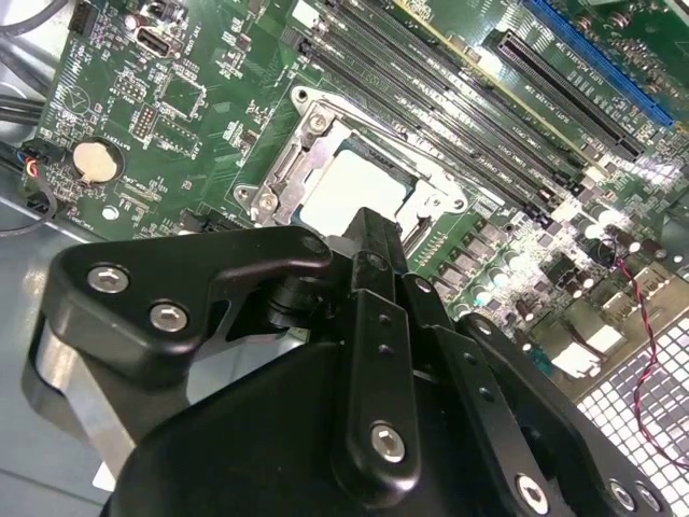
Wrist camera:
Prompt: what depth is the surface at 574,396 at
(Unit: mm) A rough figure will do. Number only.
Response: 243

Prompt: what depth is the surface at 491,60 at
(Unit: mm) A rough figure will do. Number only.
Response: 191

Prompt: what depth is the surface at 327,151 at
(Unit: mm) A rough figure will do. Number only.
Response: 201

Prompt: what depth is the surface at 402,125 at
(Unit: mm) A rough figure will do. Number only.
Response: 203

Prompt: what depth is the surface at 303,419 at
(Unit: mm) A rough figure will do. Number only.
Response: 71

Prompt: what depth is the surface at 644,56 at
(Unit: mm) A rough figure will do. Number only.
Response: 157

Prompt: Any idea how far the surface at 303,419 is from the surface at 644,56? (Unit: mm) A rough figure will do. Number only.
Response: 178

